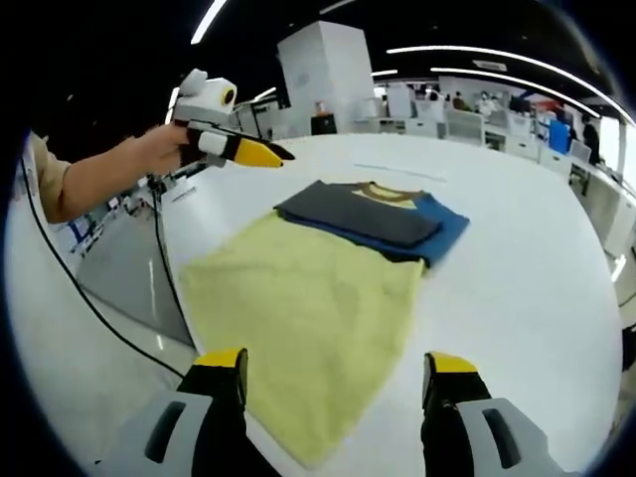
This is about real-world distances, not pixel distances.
point column 254, row 404–point column 355, row 166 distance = 621 mm
Euclidean distance point column 459, row 320 to point column 384, row 413 = 112 mm
camera proximity point column 254, row 404 vs point column 459, row 320 = point column 254, row 404
distance point column 249, row 342 to point column 431, row 102 = 2662 mm
estimated depth of point column 384, row 413 = 122 mm
